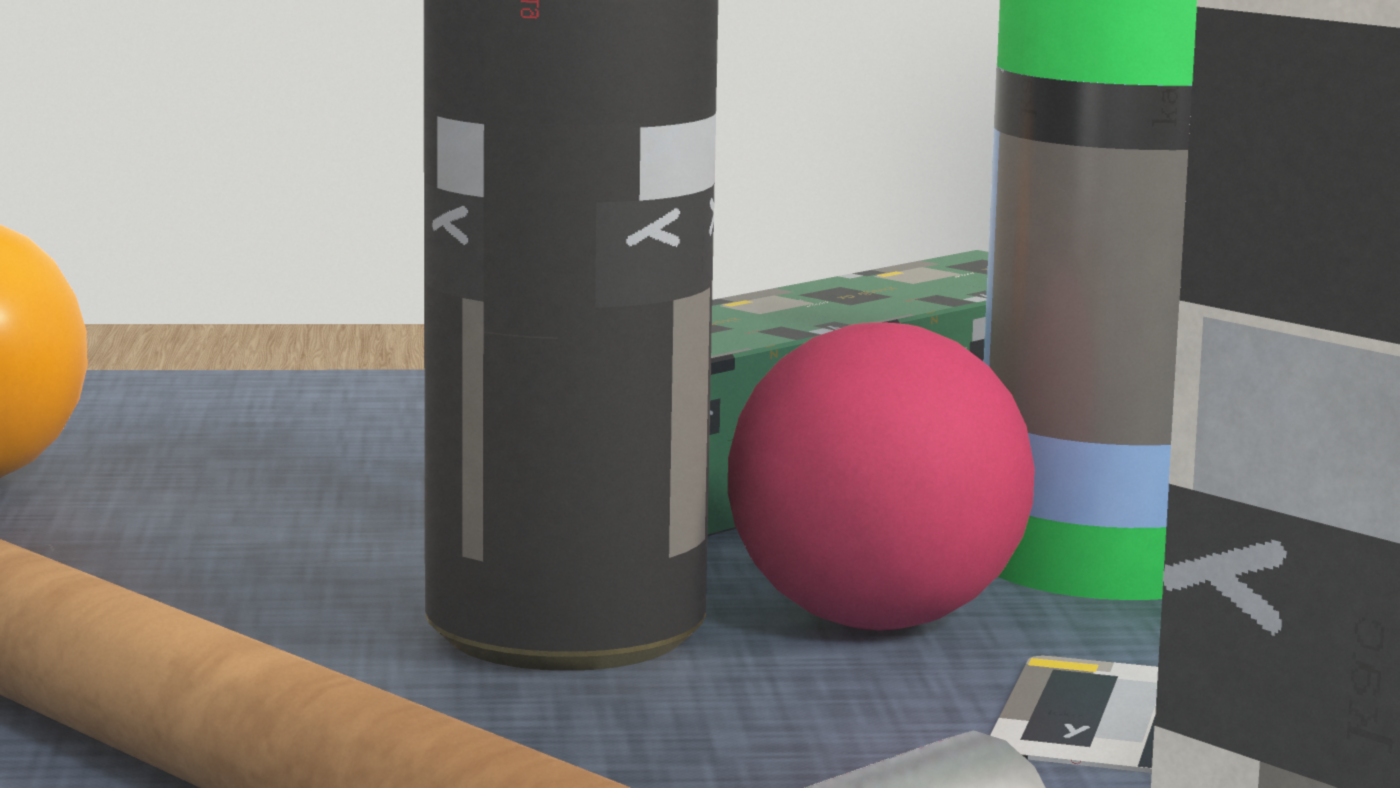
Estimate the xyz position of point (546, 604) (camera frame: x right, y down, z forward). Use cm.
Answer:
(-2.8, 3.8, 51.3)

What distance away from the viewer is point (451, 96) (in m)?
0.50

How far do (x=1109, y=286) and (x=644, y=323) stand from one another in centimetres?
10.3

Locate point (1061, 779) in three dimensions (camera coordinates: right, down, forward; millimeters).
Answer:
(60, 64, 471)

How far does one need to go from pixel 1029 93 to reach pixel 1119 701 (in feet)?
0.41

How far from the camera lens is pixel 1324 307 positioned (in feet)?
0.90

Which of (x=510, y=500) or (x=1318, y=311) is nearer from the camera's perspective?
(x=1318, y=311)

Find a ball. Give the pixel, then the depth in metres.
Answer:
(880,476), 0.516 metres

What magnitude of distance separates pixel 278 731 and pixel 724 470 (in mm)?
196

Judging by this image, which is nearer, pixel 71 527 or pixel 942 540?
pixel 942 540

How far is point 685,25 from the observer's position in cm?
50.0

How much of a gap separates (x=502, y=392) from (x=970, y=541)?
91 mm

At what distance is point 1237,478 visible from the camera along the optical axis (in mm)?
286

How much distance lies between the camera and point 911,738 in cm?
48.9

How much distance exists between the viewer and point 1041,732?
1.610 feet

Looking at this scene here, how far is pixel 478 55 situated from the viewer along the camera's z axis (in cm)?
49.6

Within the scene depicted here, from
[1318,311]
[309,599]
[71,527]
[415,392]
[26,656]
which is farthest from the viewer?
[415,392]

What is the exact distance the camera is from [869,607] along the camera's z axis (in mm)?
529
